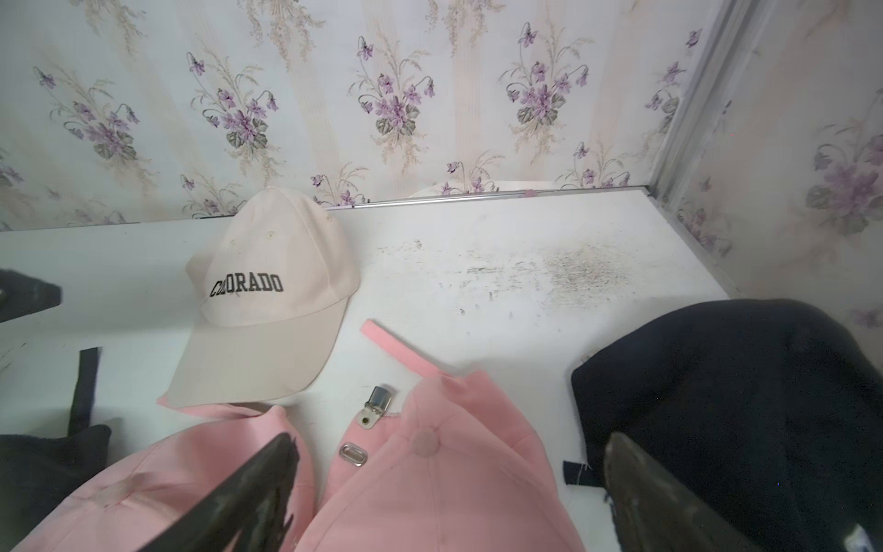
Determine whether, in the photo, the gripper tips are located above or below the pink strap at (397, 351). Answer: below
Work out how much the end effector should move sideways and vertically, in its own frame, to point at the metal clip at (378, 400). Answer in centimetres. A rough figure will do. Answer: 6 cm left; 14 cm down
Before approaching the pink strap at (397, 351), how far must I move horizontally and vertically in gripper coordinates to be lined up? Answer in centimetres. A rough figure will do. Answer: 5 cm left; 12 cm down
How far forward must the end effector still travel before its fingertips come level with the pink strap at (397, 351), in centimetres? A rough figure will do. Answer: 19 cm
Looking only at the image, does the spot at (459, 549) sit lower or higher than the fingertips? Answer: lower
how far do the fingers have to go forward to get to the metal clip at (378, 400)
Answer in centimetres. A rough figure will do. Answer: 14 cm
